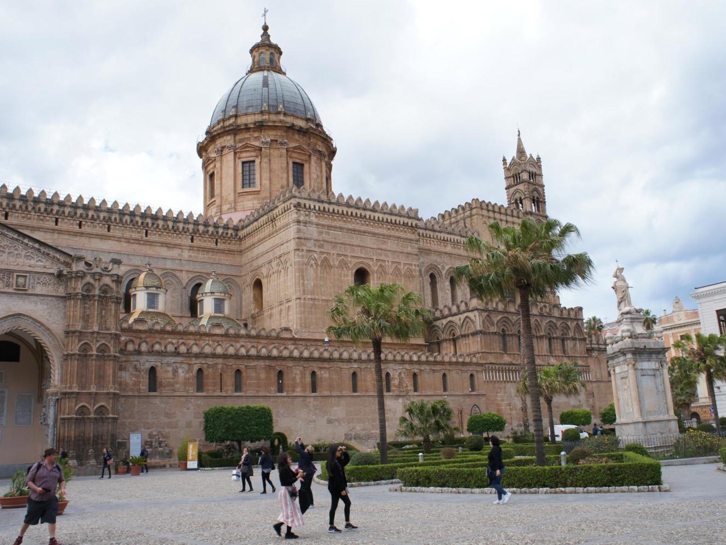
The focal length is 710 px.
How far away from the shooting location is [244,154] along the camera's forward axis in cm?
5166

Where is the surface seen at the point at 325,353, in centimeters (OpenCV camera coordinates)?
(-190, 407, 3587)

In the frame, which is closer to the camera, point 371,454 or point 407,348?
point 371,454

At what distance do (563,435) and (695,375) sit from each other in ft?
35.9

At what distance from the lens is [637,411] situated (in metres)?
21.3

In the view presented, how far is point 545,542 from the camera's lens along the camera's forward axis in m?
8.86

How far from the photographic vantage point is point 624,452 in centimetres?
1810

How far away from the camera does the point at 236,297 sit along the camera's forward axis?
46.3 metres

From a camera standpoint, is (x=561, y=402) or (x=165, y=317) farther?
(x=561, y=402)

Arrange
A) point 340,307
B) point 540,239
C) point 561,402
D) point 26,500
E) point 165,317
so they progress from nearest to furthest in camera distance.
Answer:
1. point 26,500
2. point 540,239
3. point 340,307
4. point 165,317
5. point 561,402

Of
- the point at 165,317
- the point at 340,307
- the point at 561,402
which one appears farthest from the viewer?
the point at 561,402

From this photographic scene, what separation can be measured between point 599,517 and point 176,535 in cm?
650

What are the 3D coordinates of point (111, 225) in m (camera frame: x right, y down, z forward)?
(-15.00, -2.82, 42.48)

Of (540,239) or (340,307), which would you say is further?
(340,307)

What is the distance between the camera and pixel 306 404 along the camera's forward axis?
34627 millimetres

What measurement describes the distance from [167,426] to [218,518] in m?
18.5

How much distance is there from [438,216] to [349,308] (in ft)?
73.2

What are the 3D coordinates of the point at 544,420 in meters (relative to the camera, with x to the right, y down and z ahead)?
(11.25, 9.18, 43.88)

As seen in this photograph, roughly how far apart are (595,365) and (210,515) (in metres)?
39.4

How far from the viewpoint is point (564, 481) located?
49.1 ft

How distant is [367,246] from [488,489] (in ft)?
97.4

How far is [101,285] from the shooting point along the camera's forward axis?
93.8ft

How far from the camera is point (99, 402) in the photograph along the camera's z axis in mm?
27821
